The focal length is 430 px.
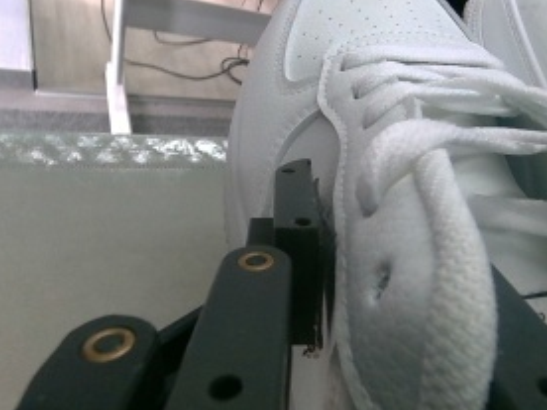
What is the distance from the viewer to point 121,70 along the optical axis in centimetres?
167.7

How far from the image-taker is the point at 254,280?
2.82 inches

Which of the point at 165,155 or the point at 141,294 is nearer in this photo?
the point at 141,294

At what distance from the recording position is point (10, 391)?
0.17 metres

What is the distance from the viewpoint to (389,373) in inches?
2.47

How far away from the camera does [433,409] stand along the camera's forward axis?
0.06 m

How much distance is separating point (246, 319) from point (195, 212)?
0.20 m

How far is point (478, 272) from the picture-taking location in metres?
0.06

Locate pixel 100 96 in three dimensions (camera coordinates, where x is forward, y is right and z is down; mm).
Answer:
(1632, -636, -403)

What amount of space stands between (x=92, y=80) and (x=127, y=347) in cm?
182.7

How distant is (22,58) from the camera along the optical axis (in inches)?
58.82

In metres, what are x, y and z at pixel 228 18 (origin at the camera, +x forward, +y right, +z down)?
(1.695, -0.172, -0.729)

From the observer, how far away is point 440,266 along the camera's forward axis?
61 mm

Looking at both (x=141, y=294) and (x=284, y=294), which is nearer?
(x=284, y=294)

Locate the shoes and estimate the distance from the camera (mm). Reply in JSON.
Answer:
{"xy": [395, 248], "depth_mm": 69}

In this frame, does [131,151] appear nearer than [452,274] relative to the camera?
No

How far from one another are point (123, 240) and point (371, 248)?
18.1 centimetres

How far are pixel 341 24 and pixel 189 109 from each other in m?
1.69
